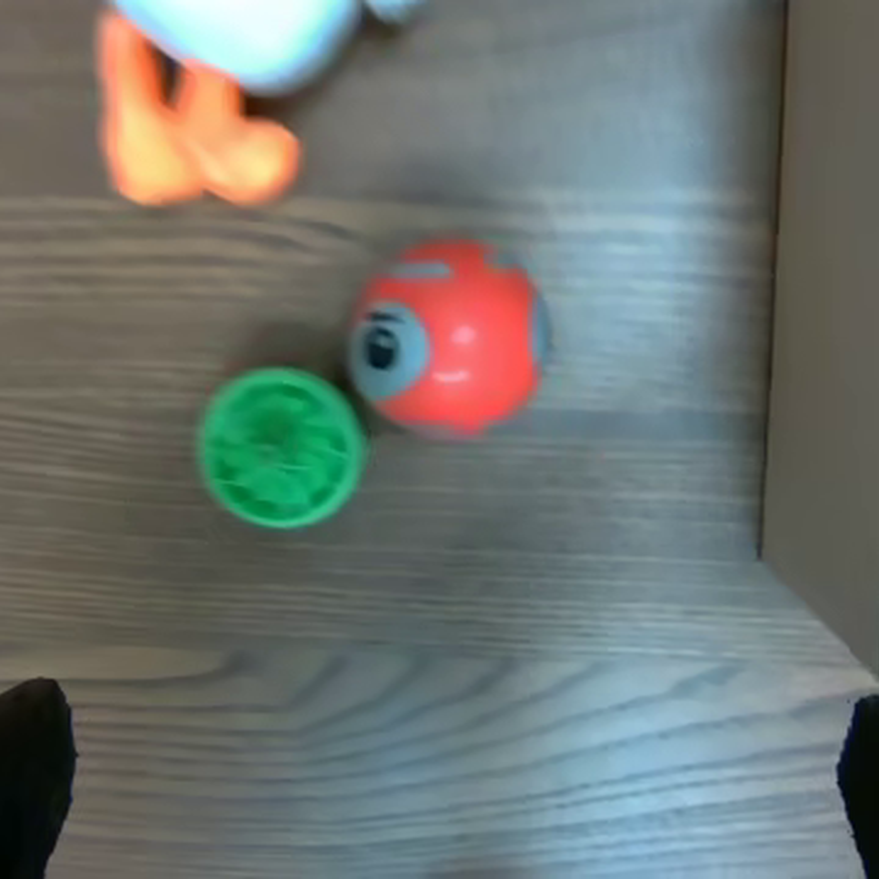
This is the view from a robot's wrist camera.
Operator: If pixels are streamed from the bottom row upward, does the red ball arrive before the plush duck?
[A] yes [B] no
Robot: A
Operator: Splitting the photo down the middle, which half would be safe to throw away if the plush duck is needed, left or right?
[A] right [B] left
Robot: A
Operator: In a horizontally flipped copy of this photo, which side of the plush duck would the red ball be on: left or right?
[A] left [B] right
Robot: A
